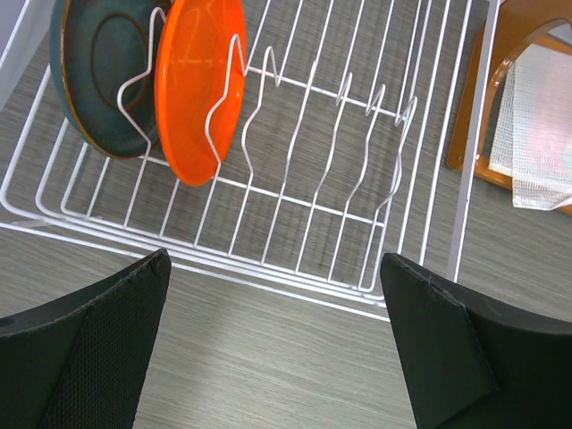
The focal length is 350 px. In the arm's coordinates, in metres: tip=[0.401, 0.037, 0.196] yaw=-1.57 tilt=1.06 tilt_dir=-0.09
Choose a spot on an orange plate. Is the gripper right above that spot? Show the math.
Orange plate: pixel (201, 27)
Where the gripper would land: (247, 269)
Error right in the picture: about -0.042 m
Error up in the picture: about 0.155 m
Picture right, in the arm's axes = (cos(yaw), sin(yaw)) = (cos(-1.57), sin(-1.57)) = (0.001, -1.000)
Picture up, in the arm's axes = (-sin(yaw), cos(yaw)) = (1.000, 0.001)
Move = error right * picture right + error up * picture up = -0.042 * (0.001, -1.000) + 0.155 * (1.000, 0.001) = (0.155, 0.042) m
Target = tip + move = (0.401, 0.037) + (0.155, 0.042) = (0.556, 0.079) m
Length of the move = sqrt(0.155^2 + 0.042^2) = 0.161 m
Lined up (within 0.02 m)? 0.161 >= 0.02, so no
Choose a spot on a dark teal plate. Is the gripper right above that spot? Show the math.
Dark teal plate: pixel (98, 36)
Where the gripper would land: (247, 269)
Error right in the picture: about -0.109 m
Error up in the picture: about 0.148 m
Picture right, in the arm's axes = (cos(yaw), sin(yaw)) = (cos(-1.57), sin(-1.57)) = (0.001, -1.000)
Picture up, in the arm's axes = (-sin(yaw), cos(yaw)) = (1.000, 0.001)
Move = error right * picture right + error up * picture up = -0.109 * (0.001, -1.000) + 0.148 * (1.000, 0.001) = (0.148, 0.109) m
Target = tip + move = (0.401, 0.037) + (0.148, 0.109) = (0.549, 0.146) m
Length of the move = sqrt(0.148^2 + 0.109^2) = 0.184 m
Lined up (within 0.02 m)? 0.184 >= 0.02, so no
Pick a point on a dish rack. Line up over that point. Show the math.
Dish rack: pixel (96, 201)
Where the gripper would land: (247, 269)
Error right in the picture: about -0.133 m
Error up in the picture: about 0.057 m
Picture right, in the arm's axes = (cos(yaw), sin(yaw)) = (cos(-1.57), sin(-1.57)) = (0.001, -1.000)
Picture up, in the arm's axes = (-sin(yaw), cos(yaw)) = (1.000, 0.001)
Move = error right * picture right + error up * picture up = -0.133 * (0.001, -1.000) + 0.057 * (1.000, 0.001) = (0.057, 0.133) m
Target = tip + move = (0.401, 0.037) + (0.057, 0.133) = (0.458, 0.170) m
Length of the move = sqrt(0.057^2 + 0.133^2) = 0.145 m
Lined up already (within 0.02 m)? 0.145 >= 0.02, so no
